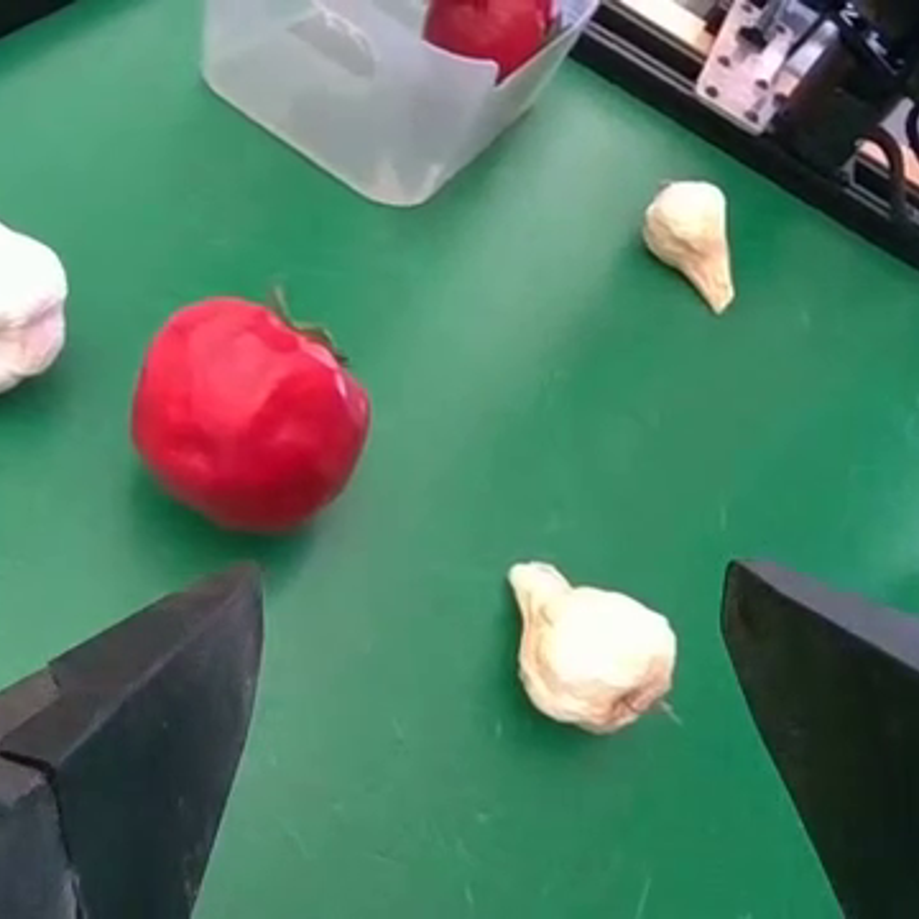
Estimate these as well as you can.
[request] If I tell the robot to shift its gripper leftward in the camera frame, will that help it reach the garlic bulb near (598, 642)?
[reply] no
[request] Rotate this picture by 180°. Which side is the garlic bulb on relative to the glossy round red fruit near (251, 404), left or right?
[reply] left
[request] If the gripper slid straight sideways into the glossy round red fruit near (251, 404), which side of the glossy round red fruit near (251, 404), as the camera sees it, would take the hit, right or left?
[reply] right
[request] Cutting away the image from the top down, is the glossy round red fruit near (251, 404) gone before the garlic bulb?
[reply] yes
